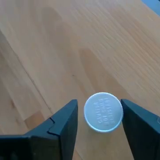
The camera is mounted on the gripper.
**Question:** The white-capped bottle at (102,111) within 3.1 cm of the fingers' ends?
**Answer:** Yep

